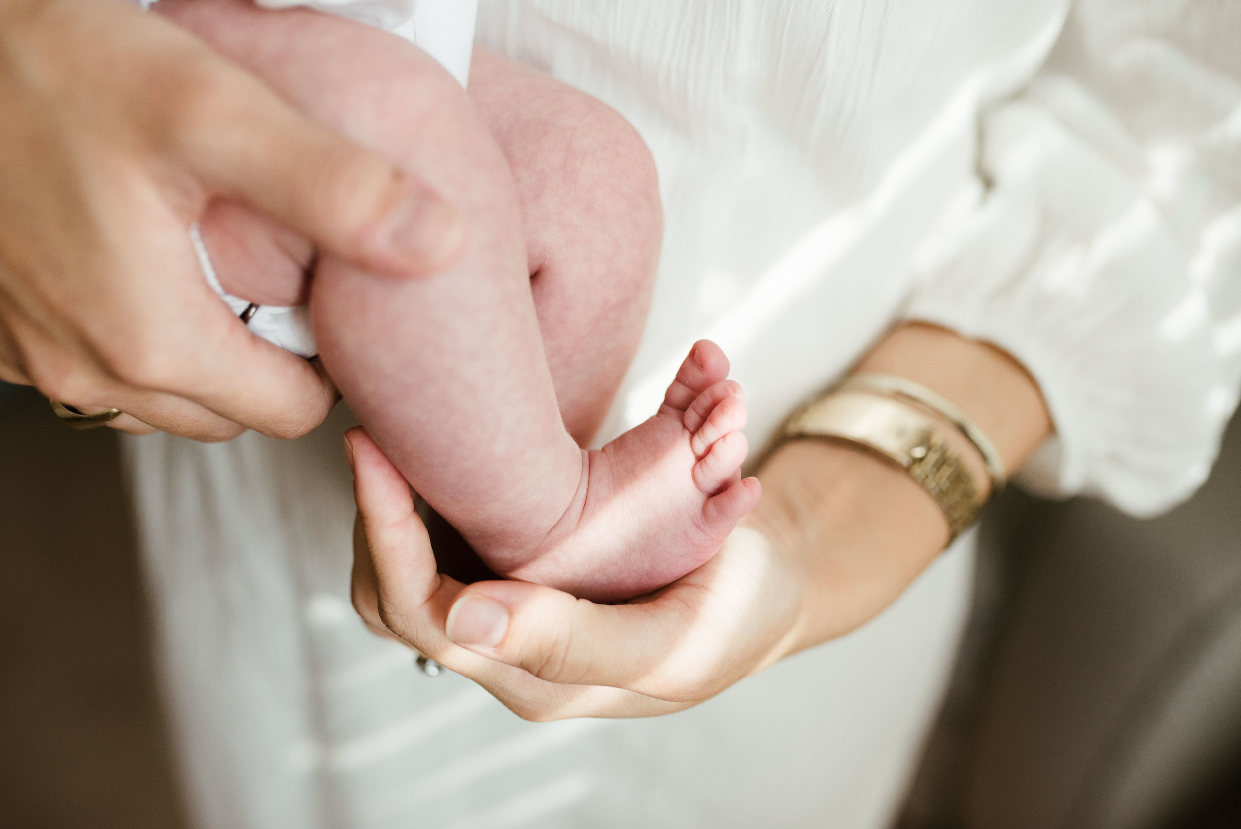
[request] What depth does the camera see the gold bangle bracelet located at (895, 446) at?
A: 7.2 in
B: 15.7 in
C: 23.2 in
D: 10.7 in
[reply] D
